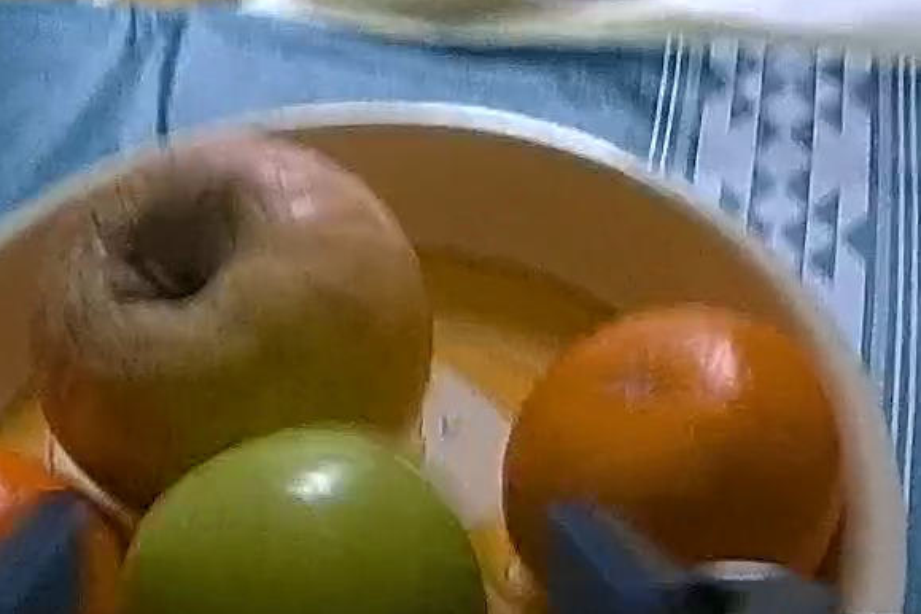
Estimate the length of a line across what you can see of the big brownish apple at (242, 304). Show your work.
True size ≈ 6.9 cm
Edge pixels: (36, 365), (414, 254)
Size in the image = sqrt((414 - 36)^2 + (365 - 254)^2) = 394 px
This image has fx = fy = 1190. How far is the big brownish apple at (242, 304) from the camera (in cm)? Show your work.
Distance = focal length * true size / size in the image = 1190 * 6.9 / 394 = 20.8 cm
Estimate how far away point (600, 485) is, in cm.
17.8
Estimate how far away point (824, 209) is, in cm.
27.4
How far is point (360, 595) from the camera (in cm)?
12.2
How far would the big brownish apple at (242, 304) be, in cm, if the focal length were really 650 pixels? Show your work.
Distance = focal length * true size / size in the image = 650 * 6.9 / 394 = 11.4 cm
